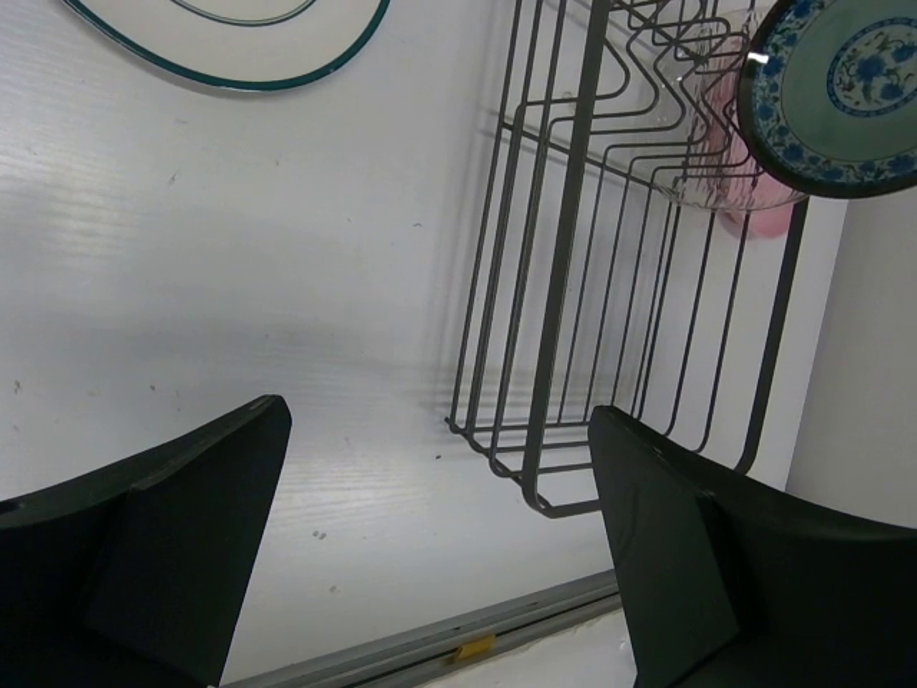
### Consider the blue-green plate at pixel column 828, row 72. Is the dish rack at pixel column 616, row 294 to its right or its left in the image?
left

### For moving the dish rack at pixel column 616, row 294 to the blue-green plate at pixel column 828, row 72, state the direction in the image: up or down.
up

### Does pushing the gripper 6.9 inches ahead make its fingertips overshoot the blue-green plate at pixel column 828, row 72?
no

